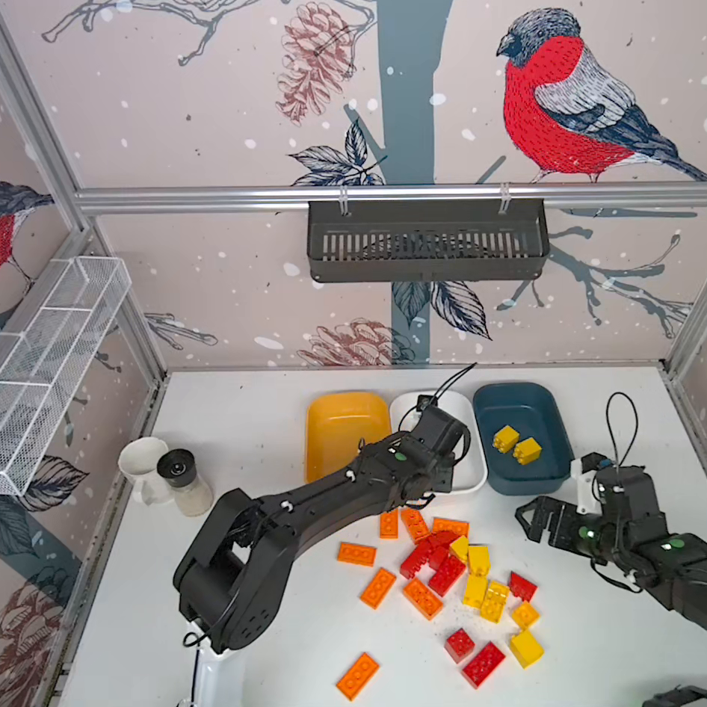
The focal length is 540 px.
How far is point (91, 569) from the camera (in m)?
0.982
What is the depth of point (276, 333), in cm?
121.3
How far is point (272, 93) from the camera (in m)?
0.840
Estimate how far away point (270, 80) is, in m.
0.837
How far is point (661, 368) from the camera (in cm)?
125.5
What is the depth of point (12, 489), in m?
0.654
